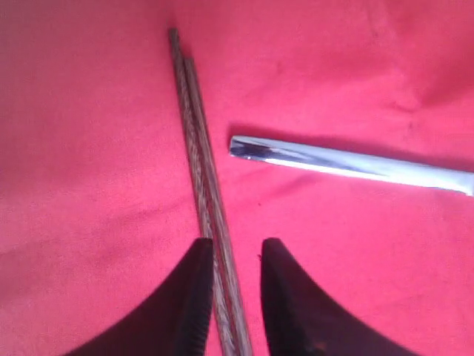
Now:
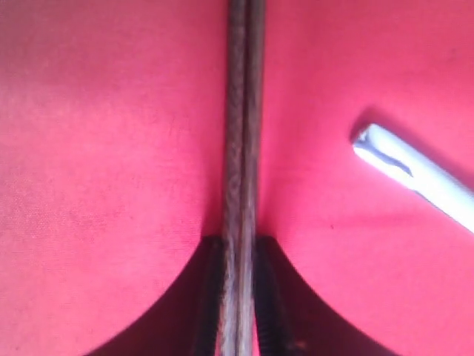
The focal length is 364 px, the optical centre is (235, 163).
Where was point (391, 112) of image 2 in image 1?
[246, 121]
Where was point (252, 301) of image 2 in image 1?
on the gripper
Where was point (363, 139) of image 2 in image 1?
[236, 144]
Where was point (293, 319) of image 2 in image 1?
on the gripper
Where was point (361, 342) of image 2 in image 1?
on the gripper
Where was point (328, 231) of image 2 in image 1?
[248, 211]
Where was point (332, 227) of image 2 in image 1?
[249, 207]
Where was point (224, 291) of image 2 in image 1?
on the gripper
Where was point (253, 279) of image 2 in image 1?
on the gripper
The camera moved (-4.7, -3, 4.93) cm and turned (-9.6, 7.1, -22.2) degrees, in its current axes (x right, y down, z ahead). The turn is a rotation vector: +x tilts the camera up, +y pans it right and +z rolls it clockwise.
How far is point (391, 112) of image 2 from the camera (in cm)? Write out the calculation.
Match in image 1: (246, 121)
Lens distortion: small
Corrected for the turn = (246, 121) rotated by (9.6, -7.1, 22.2) degrees = (229, 58)
Parallax in x = 229 - 391 = -162 px
Pixels from centre = 229 - 235 = -6 px
Depth = (focal length * move right - pixels from centre * move ahead) / parallax = (364 * (-4.7) - (-6) * 4.93) / (-162) = (-1710.8 - (-29.58)) / (-162) = -1681.22 / (-162) = 10.4 cm
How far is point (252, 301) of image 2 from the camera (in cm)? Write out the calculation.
Match in image 1: it moves with the camera, so can't triangulate
Depth: about 8.0 cm
